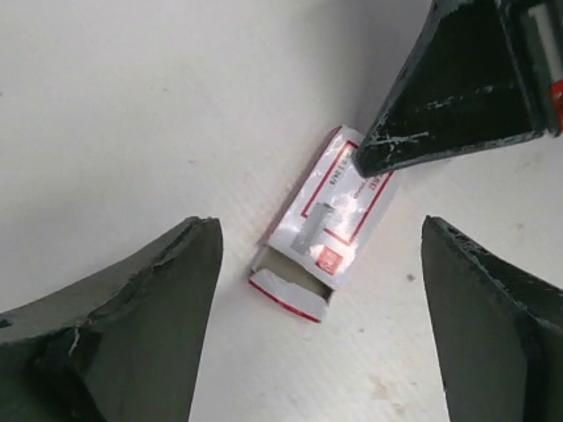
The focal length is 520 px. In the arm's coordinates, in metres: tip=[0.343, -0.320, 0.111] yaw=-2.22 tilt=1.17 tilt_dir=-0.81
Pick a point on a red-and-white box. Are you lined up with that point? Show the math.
Red-and-white box: at (309, 252)
Spot straight below the gripper: (251, 254)
Error right in the picture ≈ 0.025 m
Error up in the picture ≈ 0.002 m
Picture right, in the arm's axes = (cos(yaw), sin(yaw)) = (cos(-2.22), sin(-2.22)) = (-0.605, -0.797)
Picture up, in the arm's axes = (-sin(yaw), cos(yaw)) = (0.797, -0.605)
Move = error right · picture right + error up · picture up = 0.025 · (-0.605, -0.797) + 0.002 · (0.797, -0.605) = (-0.014, -0.021) m
Goal = tip + move = (0.343, -0.320) + (-0.014, -0.021) = (0.329, -0.341) m
Distance to move = √((-0.014)² + (-0.021)²) = 0.025 m
Lined up (within 0.02 m)? 0.025 ≥ 0.02, so no
